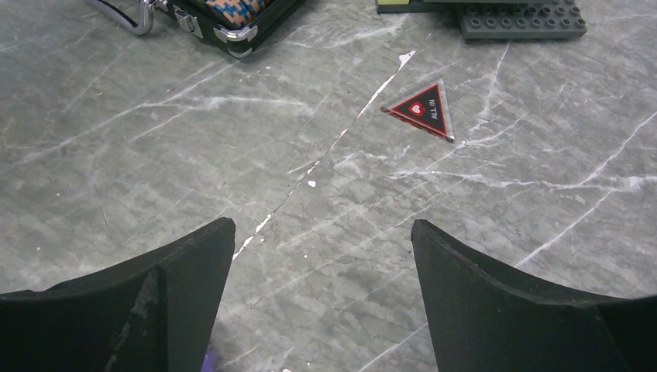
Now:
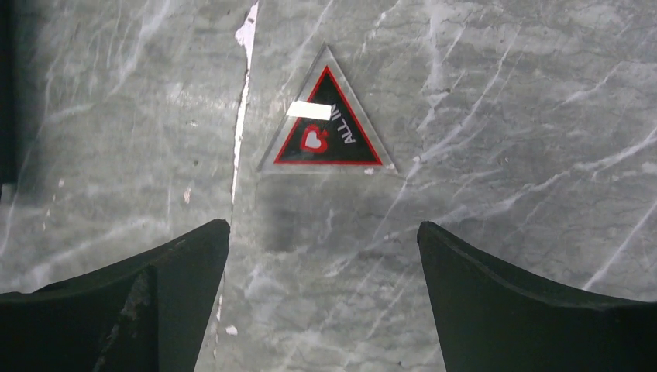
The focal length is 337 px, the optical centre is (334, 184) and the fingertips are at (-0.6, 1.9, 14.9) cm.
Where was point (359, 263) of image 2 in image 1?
[411, 179]
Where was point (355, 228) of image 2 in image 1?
[417, 159]
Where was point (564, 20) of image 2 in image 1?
[548, 118]
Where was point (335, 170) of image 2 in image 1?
[420, 128]
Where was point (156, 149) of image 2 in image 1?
[331, 77]
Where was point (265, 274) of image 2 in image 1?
[353, 160]
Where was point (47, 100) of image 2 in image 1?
[291, 35]
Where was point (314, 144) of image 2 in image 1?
[416, 111]
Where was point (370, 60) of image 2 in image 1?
[457, 93]
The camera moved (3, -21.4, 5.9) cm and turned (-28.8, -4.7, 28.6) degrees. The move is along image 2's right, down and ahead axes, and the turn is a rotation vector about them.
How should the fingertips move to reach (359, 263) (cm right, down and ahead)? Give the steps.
Same point in image 1: (411, 179)
Lens distortion: small
Corrected for the turn = (411, 179) rotated by (28.8, 4.7, -28.6) degrees = (395, -58)
Shift in y = -58 - 263 = -321 px
Pixels from centre = -58 - 184 = -242 px
Depth = (focal length * move down - pixels from centre * move ahead) / shift = (337 * (-21.4) - (-242) * 5.9) / (-321) = (-7211.8 - (-1427.8)) / (-321) = -5784 / (-321) = 18.0 cm
Right of the camera = (x - centre x) * depth / focal length = (359 - 334) * 18.0 / 337 = 1.3 cm
Down from the camera = (y - centre y) * depth / focal length = (263 - 184) * 18.0 / 337 = 4.2 cm
From the fingertips = (right, down, depth) - fingertips = (1.3, 4.2, 18.0) - (-0.6, 1.9, 14.9) = (1.9, 2.3, 3.1) cm
Between the fingers? no
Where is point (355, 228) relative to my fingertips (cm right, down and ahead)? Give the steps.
Same point in image 1: (417, 159)
Lens distortion: small
Corrected for the turn = (417, 159) rotated by (28.8, 4.7, -28.6) degrees = (392, -89)
Shift in y = -89 - 228 = -317 px
Pixels from centre = -89 - 184 = -273 px
Depth = (focal length * move down - pixels from centre * move ahead) / shift = (337 * (-21.4) - (-273) * 5.9) / (-317) = (-7211.8 - (-1610.7)) / (-317) = -5601.1 / (-317) = 17.7 cm
Right of the camera = (x - centre x) * depth / focal length = (355 - 334) * 17.7 / 337 = 1.1 cm
Down from the camera = (y - centre y) * depth / focal length = (228 - 184) * 17.7 / 337 = 2.3 cm
From the fingertips = (right, down, depth) - fingertips = (1.1, 2.3, 17.7) - (-0.6, 1.9, 14.9) = (1.7, 0.4, 2.8) cm
Between the fingers? no
